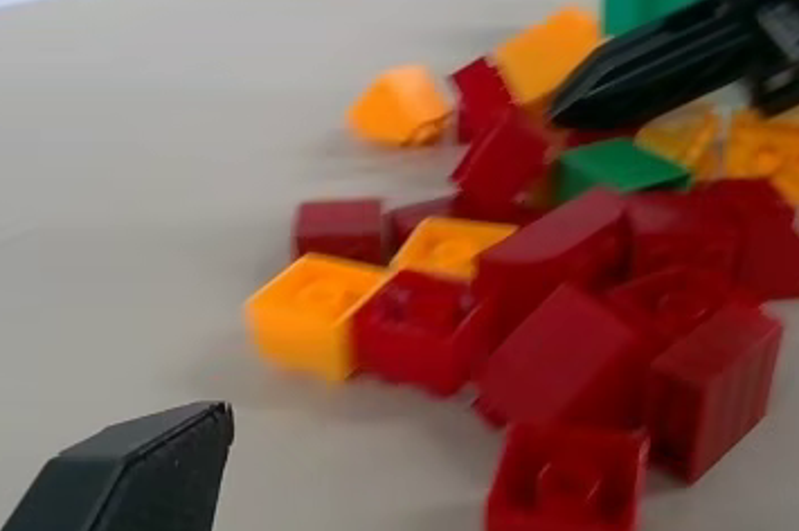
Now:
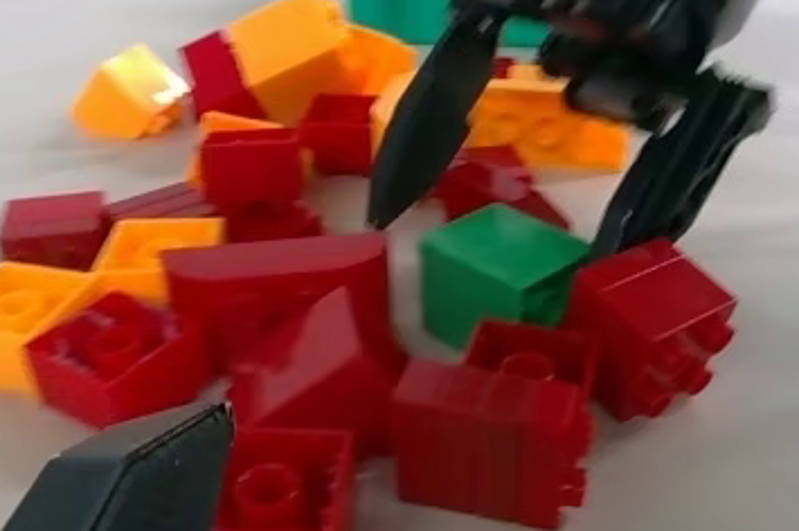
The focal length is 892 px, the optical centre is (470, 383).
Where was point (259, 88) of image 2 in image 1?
[524, 106]
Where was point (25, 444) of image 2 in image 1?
[324, 420]
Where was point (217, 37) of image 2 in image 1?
[484, 60]
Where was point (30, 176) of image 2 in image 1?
[312, 181]
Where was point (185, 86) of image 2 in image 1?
[452, 106]
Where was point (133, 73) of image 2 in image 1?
[406, 88]
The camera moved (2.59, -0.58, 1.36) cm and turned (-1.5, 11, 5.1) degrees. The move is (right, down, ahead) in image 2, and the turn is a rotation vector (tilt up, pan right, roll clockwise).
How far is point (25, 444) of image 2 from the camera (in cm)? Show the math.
Match in image 1: (324, 420)
Lens distortion: small
With the camera's turn undone = (324, 420) rotated by (1.5, -11, -5.1) degrees = (144, 419)
Disparity in x = 144 - 25 = 119 px
Pixels from centre = 144 - 470 = -326 px
Depth = (focal length · move right - pixels from centre · move ahead) / disparity = (892 · 2.59 - (-326) · 1.36) / 119 = (2310.28 - (-443.36)) / 119 = 2753.64 / 119 = 23.1 cm
